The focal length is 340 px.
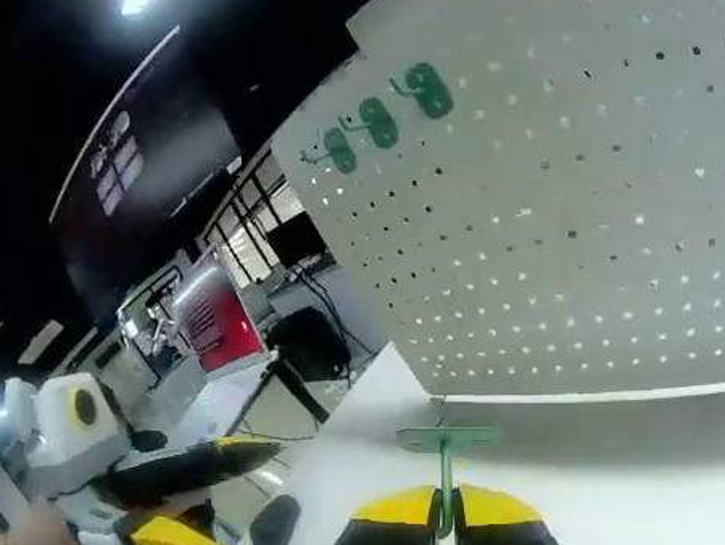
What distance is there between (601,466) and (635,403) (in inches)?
2.95

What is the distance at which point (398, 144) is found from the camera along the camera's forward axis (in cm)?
26.0

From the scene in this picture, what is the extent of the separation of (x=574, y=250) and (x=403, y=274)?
0.538 ft

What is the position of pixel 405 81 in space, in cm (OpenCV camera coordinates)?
(2.3, -14.4, 22.7)

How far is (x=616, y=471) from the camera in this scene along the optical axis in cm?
18.1

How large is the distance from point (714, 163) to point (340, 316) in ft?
7.99

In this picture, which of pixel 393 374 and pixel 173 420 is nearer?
pixel 393 374

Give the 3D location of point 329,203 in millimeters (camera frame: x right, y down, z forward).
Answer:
(-35, -69, 342)

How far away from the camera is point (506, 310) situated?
0.910ft

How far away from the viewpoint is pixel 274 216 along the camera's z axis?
521.7 centimetres

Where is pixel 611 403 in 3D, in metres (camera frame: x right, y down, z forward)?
(0.233, 0.121, 0.241)

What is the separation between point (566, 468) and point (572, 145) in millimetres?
261

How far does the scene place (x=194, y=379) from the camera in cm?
368.9

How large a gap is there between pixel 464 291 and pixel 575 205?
0.426 ft

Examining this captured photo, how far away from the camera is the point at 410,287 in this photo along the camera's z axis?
0.34 m

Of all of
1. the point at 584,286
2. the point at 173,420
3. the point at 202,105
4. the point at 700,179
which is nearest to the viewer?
the point at 700,179

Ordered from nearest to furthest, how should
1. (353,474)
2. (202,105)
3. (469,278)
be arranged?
1. (469,278)
2. (353,474)
3. (202,105)

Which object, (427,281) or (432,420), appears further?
(432,420)

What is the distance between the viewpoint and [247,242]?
554.3 centimetres

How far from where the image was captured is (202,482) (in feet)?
0.61

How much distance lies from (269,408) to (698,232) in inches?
122.64

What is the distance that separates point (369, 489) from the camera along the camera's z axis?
34.3cm

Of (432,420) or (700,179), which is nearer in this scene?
(700,179)
